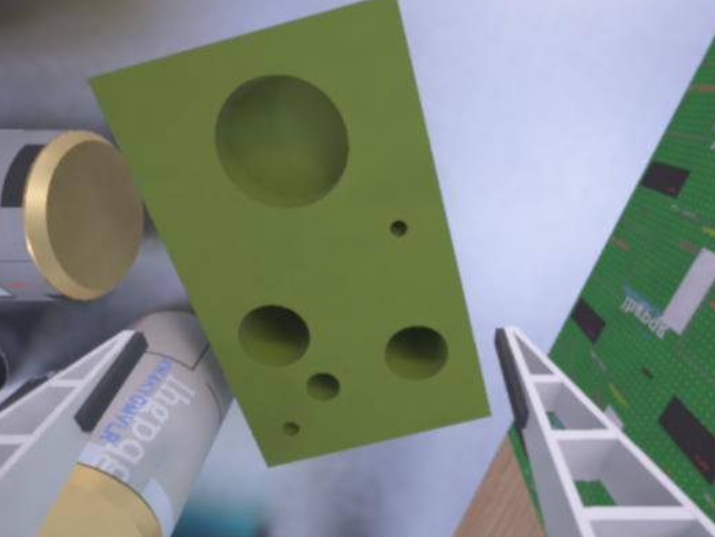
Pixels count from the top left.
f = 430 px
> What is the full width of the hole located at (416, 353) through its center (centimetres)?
3 centimetres
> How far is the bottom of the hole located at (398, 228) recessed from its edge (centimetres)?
1 centimetre
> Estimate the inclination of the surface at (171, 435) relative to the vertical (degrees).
0 degrees
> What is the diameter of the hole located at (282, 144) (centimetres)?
5 centimetres
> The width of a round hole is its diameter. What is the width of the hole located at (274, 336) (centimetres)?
3 centimetres
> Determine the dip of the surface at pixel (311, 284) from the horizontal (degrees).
0 degrees
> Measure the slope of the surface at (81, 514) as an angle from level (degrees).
0 degrees
